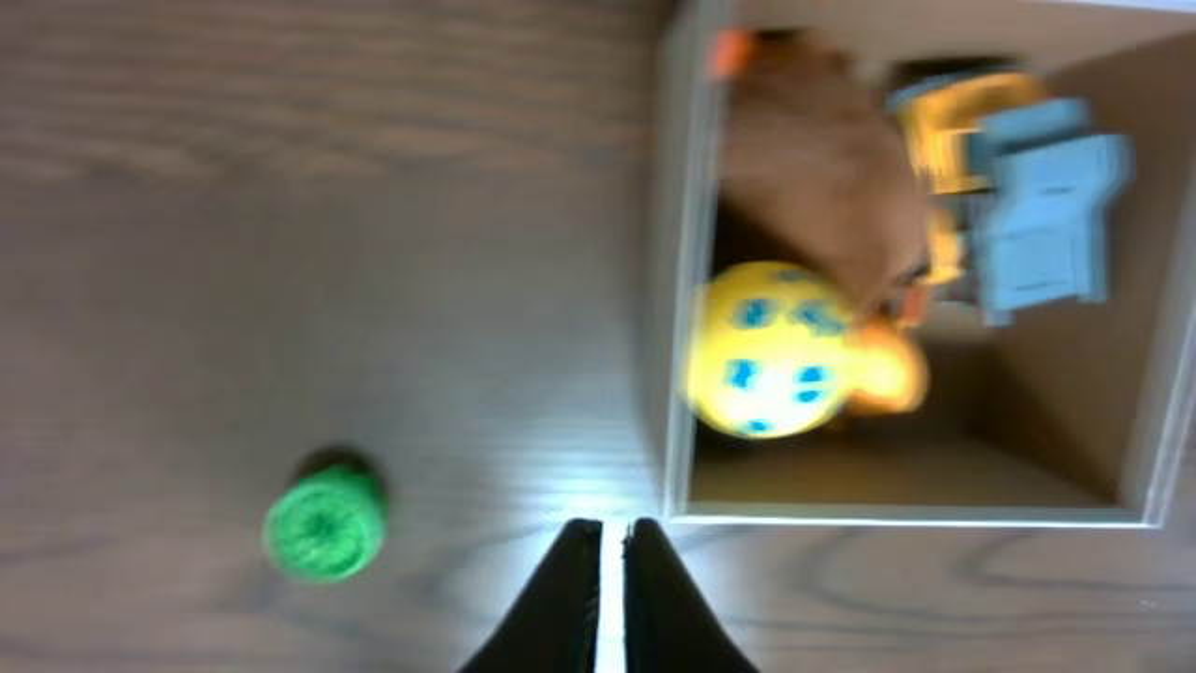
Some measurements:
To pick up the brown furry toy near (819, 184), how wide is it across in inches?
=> 2.4 inches.
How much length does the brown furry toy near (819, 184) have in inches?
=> 4.2 inches.
